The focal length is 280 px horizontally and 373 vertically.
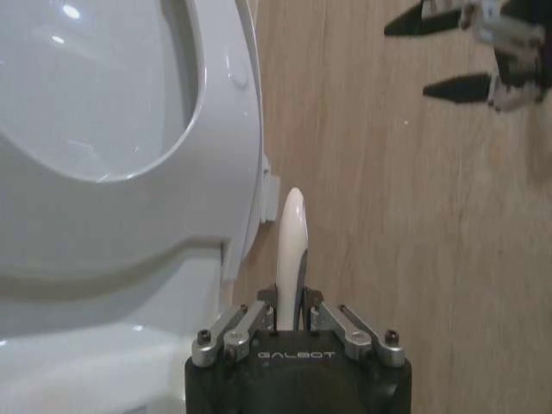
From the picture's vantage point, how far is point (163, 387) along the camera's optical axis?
255mm

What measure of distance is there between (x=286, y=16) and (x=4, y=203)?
74.9 cm

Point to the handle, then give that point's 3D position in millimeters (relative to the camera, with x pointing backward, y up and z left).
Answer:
(291, 234), at (-187, -13, -8)

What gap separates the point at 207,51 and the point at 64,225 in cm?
19.9

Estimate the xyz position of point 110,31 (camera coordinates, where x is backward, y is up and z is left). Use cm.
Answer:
(-31.1, 14.8, 18.9)

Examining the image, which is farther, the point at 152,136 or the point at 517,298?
the point at 517,298

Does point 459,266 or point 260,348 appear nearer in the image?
point 260,348

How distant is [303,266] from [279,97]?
65.0 centimetres

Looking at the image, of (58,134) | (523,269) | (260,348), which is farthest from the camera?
(523,269)

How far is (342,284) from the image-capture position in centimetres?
61.3

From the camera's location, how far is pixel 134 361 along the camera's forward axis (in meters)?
0.254

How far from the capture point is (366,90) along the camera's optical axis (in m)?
0.610

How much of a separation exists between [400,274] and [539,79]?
1.179ft

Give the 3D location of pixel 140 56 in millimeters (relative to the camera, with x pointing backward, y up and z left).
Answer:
(-329, 135, 165)

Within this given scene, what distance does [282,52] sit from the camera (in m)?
0.787

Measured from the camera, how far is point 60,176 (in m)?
0.211

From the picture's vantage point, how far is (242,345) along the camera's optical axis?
0.349ft

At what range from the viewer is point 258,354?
10.9 cm
